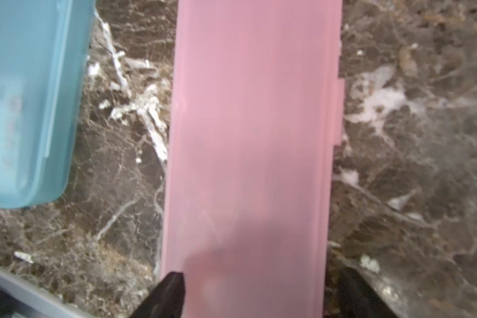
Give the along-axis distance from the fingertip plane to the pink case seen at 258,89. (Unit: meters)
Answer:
about 0.053 meters
